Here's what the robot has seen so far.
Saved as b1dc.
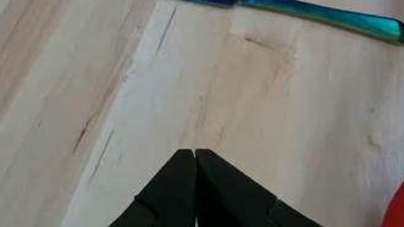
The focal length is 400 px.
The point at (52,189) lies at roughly 6.6 inches from the camera.
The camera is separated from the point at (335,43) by 10.3 inches.
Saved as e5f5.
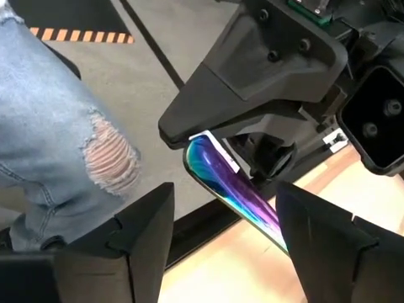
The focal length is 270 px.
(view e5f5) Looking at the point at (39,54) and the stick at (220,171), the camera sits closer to the stick at (220,171).
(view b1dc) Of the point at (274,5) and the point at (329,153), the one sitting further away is the point at (274,5).
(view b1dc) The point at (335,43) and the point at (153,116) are 5.3 inches apart.
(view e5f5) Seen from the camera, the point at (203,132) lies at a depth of 4.3 inches.
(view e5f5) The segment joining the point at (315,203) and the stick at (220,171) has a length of 1.4 inches.
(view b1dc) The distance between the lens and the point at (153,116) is 7.8 inches.
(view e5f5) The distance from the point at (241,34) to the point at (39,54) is 12.8 inches.
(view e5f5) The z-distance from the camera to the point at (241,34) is 4.8 inches.
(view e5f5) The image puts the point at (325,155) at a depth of 10.7 inches.
